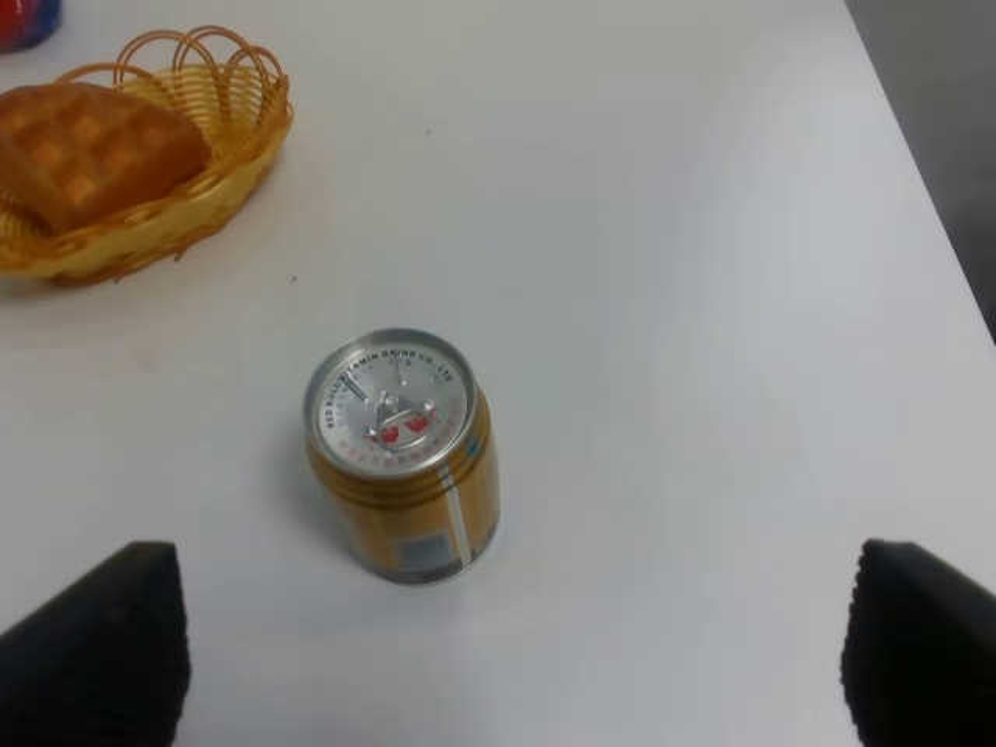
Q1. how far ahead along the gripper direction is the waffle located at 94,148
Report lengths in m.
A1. ~0.359 m.

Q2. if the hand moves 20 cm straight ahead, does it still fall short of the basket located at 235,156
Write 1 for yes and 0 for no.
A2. 1

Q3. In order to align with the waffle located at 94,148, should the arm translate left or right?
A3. Left.

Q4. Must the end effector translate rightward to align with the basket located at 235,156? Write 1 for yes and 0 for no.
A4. 0

